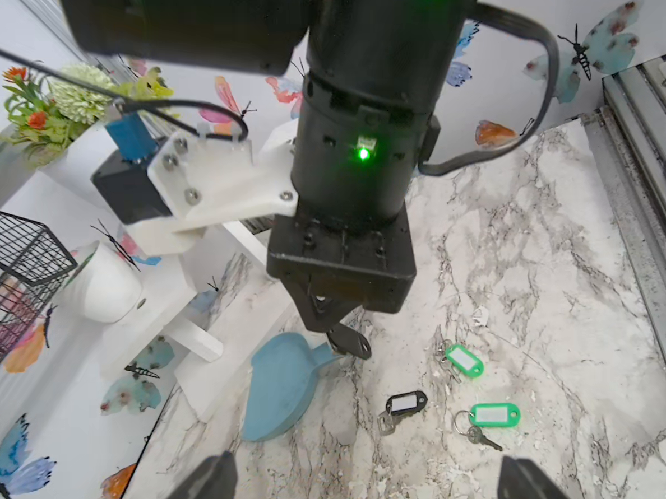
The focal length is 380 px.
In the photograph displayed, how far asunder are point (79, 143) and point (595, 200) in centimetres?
61.9

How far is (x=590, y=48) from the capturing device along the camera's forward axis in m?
0.53

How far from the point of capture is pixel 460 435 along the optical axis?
0.36 meters

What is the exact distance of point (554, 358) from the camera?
13.81 inches

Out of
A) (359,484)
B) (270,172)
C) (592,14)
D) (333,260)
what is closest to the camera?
(333,260)

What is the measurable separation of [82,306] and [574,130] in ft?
2.38

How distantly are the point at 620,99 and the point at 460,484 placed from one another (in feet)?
1.75

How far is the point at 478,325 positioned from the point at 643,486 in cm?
19.1

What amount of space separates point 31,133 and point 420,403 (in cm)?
52.1

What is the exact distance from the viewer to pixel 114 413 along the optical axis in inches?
24.62

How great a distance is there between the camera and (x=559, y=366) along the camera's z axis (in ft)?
1.13

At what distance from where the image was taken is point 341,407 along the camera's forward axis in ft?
1.48

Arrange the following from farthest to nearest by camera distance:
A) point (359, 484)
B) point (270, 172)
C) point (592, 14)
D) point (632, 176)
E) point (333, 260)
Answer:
point (592, 14), point (632, 176), point (359, 484), point (270, 172), point (333, 260)

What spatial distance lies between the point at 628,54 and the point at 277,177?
62.3 cm

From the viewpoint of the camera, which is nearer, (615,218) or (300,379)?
(615,218)

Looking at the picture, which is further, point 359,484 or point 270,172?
point 359,484

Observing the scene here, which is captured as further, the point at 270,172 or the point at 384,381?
the point at 384,381

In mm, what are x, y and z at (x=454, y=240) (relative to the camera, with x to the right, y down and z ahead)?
(173, -11, 520)

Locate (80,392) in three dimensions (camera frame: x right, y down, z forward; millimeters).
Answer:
(-375, 202, 593)

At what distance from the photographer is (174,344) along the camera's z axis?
726 millimetres

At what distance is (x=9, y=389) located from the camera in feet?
1.74

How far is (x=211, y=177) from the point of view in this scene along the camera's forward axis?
18.5cm

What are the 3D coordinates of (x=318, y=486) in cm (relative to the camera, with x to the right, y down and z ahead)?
(-1.4, 24.2, 40.7)
